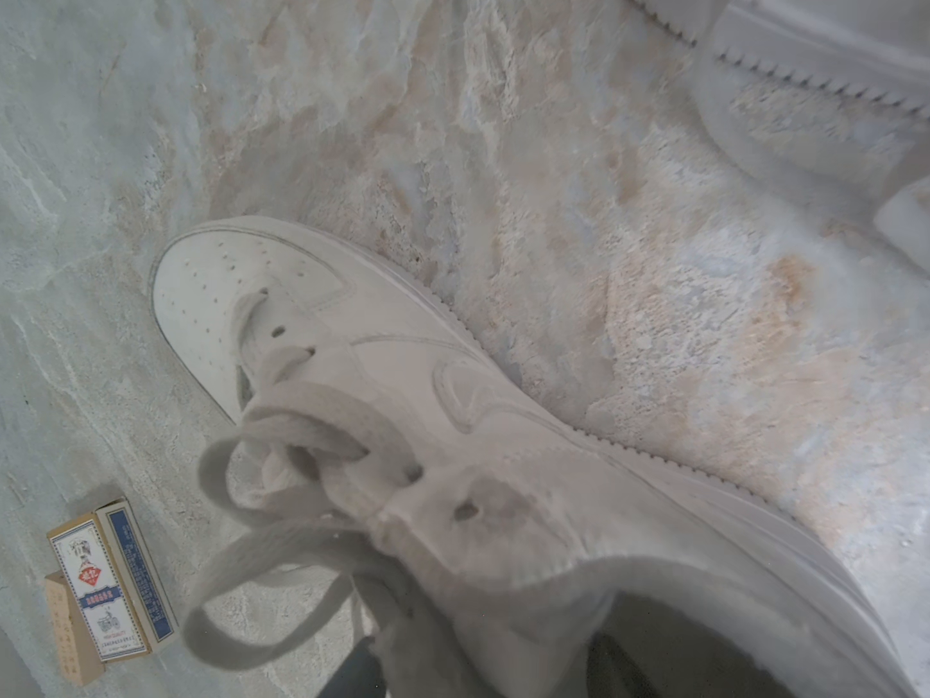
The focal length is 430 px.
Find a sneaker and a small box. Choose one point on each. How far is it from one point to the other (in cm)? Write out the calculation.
Sneaker: at (852, 100), depth ≈ 12.0 cm
Small box: at (82, 667), depth ≈ 29.0 cm
Gap across the image ≈ 45.0 cm
Depth gap = 29.0 - 12.0 = 17.0 cm
Straight-line distance = √(gap across the image² + depth gap²) = √(45.0² + 17.0²) = 48.1 cm
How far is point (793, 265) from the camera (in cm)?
13.1
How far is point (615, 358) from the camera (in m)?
0.153
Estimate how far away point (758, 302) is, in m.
0.136
